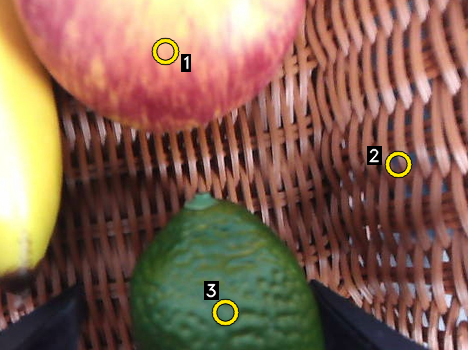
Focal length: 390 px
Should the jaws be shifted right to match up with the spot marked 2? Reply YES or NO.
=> YES
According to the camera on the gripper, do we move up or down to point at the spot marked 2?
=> up
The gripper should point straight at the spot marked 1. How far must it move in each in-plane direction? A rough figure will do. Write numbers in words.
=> zero inches left / three inches up
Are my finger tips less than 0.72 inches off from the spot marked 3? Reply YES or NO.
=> NO
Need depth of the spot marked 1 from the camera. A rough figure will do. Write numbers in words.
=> three inches
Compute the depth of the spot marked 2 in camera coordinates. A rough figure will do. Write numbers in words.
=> five inches
